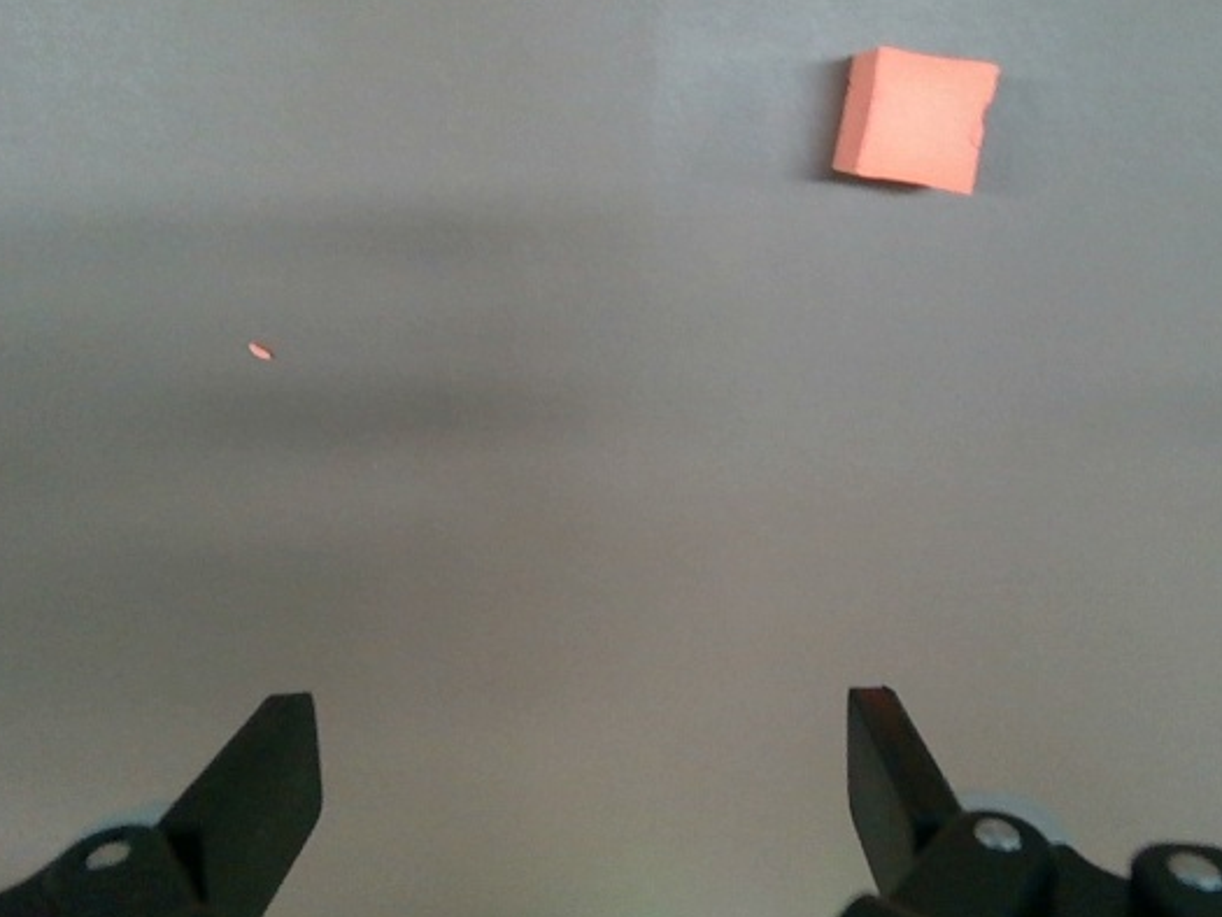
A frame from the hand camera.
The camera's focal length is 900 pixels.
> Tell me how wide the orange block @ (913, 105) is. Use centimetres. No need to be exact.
Around 7 centimetres, I'd say.
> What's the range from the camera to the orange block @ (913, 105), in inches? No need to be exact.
Around 18 inches.
